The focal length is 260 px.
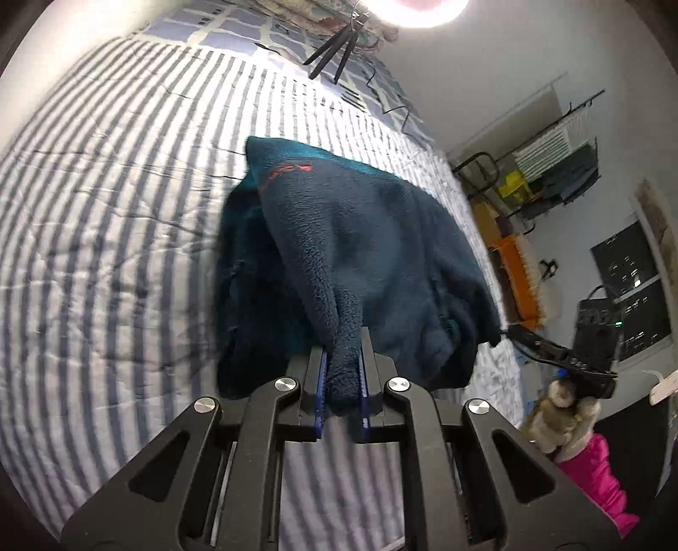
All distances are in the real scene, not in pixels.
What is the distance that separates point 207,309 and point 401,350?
15.4 centimetres

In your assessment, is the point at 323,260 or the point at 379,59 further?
the point at 379,59

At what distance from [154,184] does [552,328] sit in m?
3.838

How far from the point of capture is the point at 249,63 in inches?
14.18

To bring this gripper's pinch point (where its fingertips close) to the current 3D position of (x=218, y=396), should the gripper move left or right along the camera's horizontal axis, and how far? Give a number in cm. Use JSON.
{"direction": "left", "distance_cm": 9.0}

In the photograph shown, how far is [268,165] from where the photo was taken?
17.2cm

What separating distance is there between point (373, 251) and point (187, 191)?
180 millimetres

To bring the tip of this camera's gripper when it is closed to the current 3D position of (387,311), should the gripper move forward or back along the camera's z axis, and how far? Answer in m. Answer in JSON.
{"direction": "forward", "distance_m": 0.054}

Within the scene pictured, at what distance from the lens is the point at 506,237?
5.531 feet

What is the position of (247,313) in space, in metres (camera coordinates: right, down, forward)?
(-0.062, 0.030, 0.163)

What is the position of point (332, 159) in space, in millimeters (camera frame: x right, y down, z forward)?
(-7, -96, 215)

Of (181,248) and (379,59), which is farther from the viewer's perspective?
(379,59)

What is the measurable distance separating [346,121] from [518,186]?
7.367ft

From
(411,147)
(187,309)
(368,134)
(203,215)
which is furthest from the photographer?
(411,147)

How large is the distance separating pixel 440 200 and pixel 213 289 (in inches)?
22.22

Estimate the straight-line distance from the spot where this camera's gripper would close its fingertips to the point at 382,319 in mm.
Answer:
55

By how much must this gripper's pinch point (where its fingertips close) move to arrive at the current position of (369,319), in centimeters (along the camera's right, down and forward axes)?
(1.9, -0.2, 3.6)

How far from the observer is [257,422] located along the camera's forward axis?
2.41 inches

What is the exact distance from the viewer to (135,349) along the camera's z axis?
0.442ft

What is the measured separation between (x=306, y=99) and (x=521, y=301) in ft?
6.169

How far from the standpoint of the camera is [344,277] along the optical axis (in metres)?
0.154

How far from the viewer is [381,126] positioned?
577 millimetres

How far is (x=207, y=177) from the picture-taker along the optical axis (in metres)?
0.228

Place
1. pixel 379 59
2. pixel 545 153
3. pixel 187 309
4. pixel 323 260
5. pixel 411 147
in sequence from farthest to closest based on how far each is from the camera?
1. pixel 545 153
2. pixel 379 59
3. pixel 411 147
4. pixel 187 309
5. pixel 323 260

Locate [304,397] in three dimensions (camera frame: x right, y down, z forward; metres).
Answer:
(-0.012, 0.043, 0.078)

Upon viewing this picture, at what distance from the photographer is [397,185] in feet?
0.802

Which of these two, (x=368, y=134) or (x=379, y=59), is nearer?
(x=368, y=134)
